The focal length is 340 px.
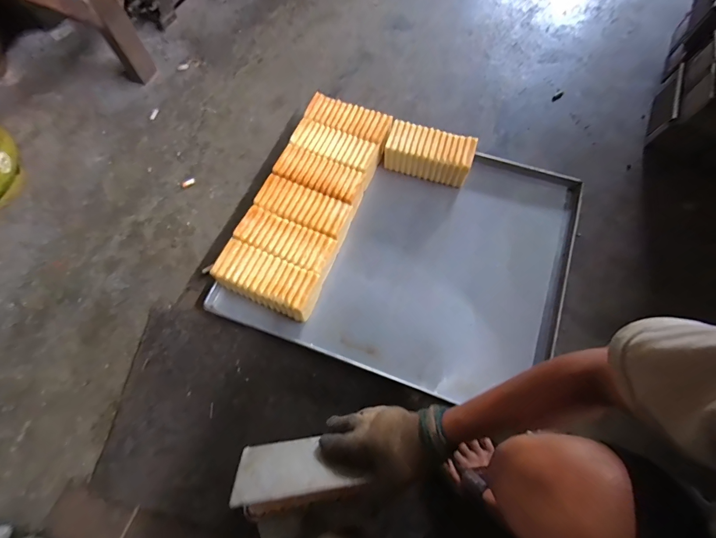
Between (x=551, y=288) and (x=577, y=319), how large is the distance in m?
0.079

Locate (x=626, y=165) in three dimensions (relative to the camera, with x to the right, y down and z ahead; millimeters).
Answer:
(665, -257, 854)

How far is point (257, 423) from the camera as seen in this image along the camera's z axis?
0.620m

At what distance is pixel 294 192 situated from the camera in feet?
2.318

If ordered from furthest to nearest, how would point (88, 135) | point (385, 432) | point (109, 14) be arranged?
1. point (88, 135)
2. point (109, 14)
3. point (385, 432)

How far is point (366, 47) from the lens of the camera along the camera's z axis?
1005 mm

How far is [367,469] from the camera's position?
1.481ft

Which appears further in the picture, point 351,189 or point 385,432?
point 351,189

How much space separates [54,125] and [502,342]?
117.4 cm

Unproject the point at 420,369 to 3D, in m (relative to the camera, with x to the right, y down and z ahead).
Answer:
(0.121, 0.195, 0.667)

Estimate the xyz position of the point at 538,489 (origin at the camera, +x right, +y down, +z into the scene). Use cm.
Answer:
(13.5, 16.6, 25.8)

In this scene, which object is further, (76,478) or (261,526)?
(76,478)

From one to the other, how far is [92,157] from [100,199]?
0.421ft

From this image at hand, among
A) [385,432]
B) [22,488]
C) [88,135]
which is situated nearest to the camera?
[385,432]

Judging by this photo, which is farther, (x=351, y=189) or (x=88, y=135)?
(x=88, y=135)

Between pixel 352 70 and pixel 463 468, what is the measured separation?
967 millimetres

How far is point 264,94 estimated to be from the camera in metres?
0.912

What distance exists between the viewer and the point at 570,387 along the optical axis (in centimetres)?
37.2

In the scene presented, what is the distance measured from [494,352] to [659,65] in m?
0.962

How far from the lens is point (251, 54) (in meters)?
0.959

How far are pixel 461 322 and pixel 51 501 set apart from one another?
0.784 meters

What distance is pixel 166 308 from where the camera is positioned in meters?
0.699

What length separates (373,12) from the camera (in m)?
1.087
